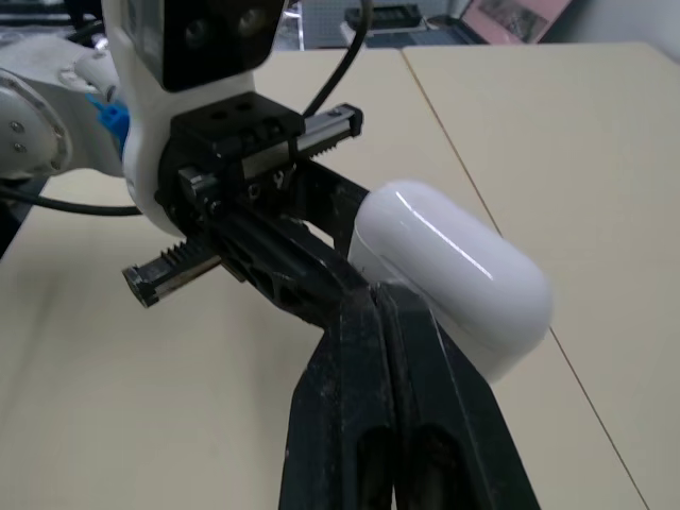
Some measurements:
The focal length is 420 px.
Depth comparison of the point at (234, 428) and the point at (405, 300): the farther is the point at (234, 428).
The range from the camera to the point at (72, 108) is 0.188 m.
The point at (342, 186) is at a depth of 0.146 m.
